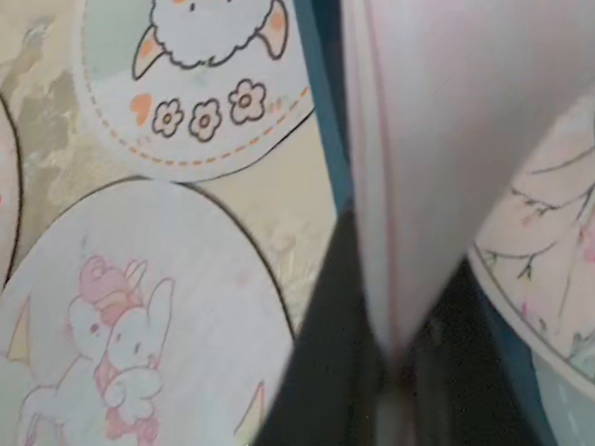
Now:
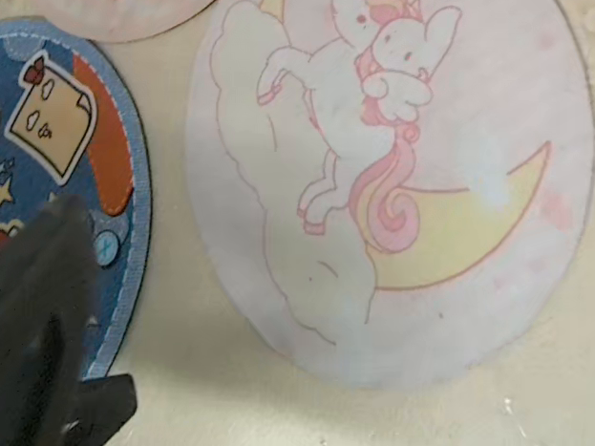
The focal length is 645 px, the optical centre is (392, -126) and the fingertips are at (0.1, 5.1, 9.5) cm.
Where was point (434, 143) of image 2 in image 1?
[171, 431]
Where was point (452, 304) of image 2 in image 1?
out of view
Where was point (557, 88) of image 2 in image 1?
[260, 321]
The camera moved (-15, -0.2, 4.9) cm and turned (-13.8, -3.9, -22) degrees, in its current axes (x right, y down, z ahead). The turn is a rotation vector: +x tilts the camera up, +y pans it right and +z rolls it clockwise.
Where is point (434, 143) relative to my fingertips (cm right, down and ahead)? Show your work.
Match in image 1: (171, 431)
Lens distortion: small
With the camera's turn undone = (171, 431) rotated by (13.8, 3.9, 22) degrees = (110, 106)
Shift in x = 110 − 434 = -324 px
Pixels from centre = 110 − 392 = -282 px
Depth = (focal length × move right − pixels from centre × move ahead) ÷ shift = (645 × (-15) − (-282) × 4.9) ÷ (-324) = (-9675 − (-1381.8)) ÷ (-324) = -8293.2 ÷ (-324) = 25.6 cm
Right of the camera ≈ 1.7 cm
Down from the camera ≈ 9.9 cm
From the fingertips = (right, down, depth) − fingertips = (1.7, 9.9, 25.6) − (0.1, 5.1, 9.5) = (1.6, 4.8, 16.1) cm
Between the fingers? no
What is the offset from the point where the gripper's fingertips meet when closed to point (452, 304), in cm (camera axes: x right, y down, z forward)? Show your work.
Match in image 1: out of view, so can't triangulate
Depth by eye ≈ 24.6 cm
Right of the camera ≈ 2.3 cm
Down from the camera ≈ 15.3 cm
From the fingertips = (right, down, depth) − fingertips = (2.3, 15.3, 24.6) − (0.1, 5.1, 9.5) = (2.2, 10.2, 15.1) cm
Between the fingers? no
